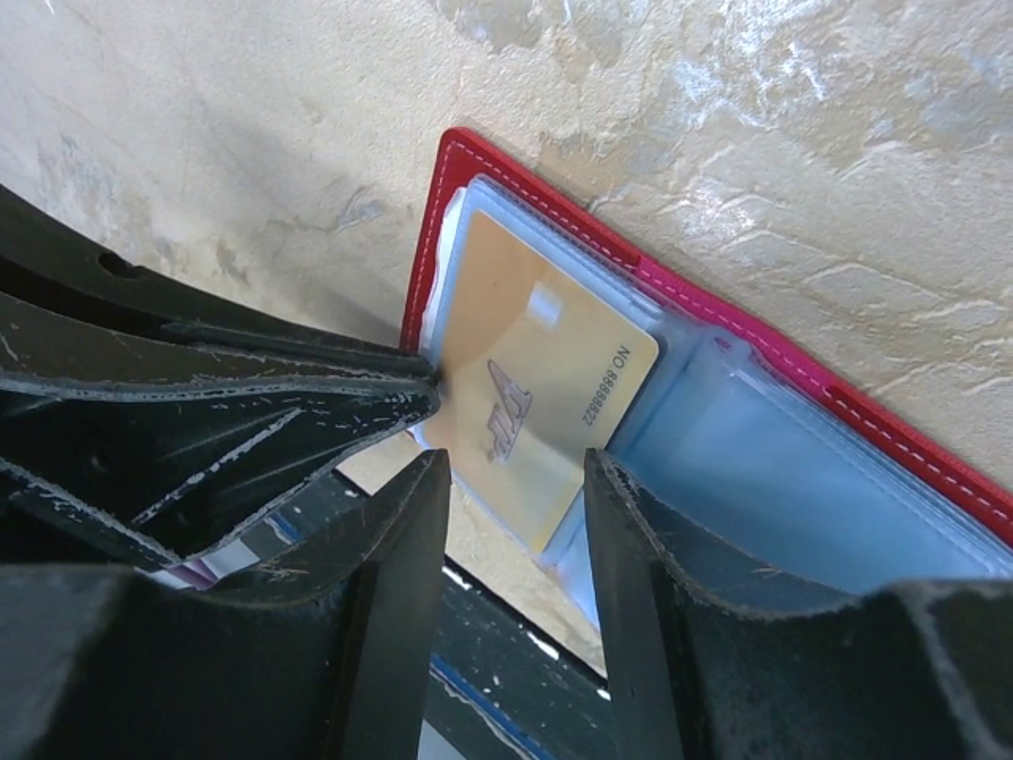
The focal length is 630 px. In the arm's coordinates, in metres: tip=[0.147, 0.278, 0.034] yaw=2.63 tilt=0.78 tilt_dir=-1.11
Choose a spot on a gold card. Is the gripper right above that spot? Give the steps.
Gold card: at (543, 364)
Spot straight below the gripper: (548, 441)
Gap right in the picture ~ -0.001 m
Gap up in the picture ~ 0.021 m
Picture right, in the arm's axes = (cos(yaw), sin(yaw)) = (cos(2.63), sin(2.63)) = (-0.872, 0.490)
Picture up, in the arm's axes = (-sin(yaw), cos(yaw)) = (-0.490, -0.872)
Move = gap right * picture right + gap up * picture up = -0.001 * (-0.872, 0.490) + 0.021 * (-0.490, -0.872) = (-0.009, -0.019) m
New position = tip + move = (0.147, 0.278) + (-0.009, -0.019) = (0.138, 0.259) m
Length of the move = sqrt((-0.009)**2 + (-0.019)**2) = 0.021 m
Lined up (within 0.02 m)? 0.021 >= 0.02, so no
